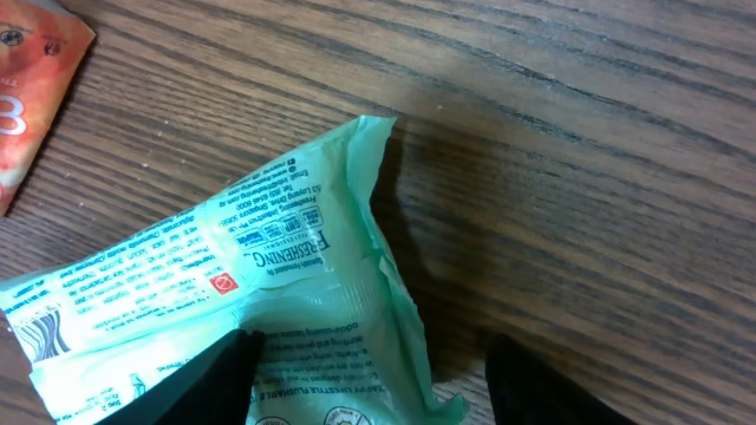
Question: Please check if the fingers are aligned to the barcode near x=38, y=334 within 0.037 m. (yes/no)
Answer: No

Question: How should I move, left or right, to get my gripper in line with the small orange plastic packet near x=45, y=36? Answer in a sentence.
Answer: Horizontally, the small orange plastic packet near x=45, y=36 is offset from the gripper to the left.

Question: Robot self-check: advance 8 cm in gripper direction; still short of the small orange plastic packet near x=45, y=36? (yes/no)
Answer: No

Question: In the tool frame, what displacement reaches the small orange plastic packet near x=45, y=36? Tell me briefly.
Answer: Move 0.086 m left, 0.071 m up and 0.036 m forward.

